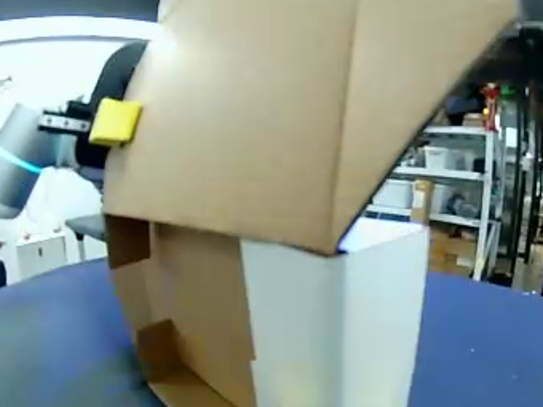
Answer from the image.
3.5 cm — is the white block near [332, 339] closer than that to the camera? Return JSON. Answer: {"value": false}
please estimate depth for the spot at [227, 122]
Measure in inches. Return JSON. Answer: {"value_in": 4.1}
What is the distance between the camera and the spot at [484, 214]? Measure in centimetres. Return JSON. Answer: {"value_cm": 212.1}
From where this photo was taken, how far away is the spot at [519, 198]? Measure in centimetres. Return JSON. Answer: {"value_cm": 204.5}
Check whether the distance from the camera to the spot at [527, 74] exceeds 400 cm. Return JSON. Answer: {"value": false}
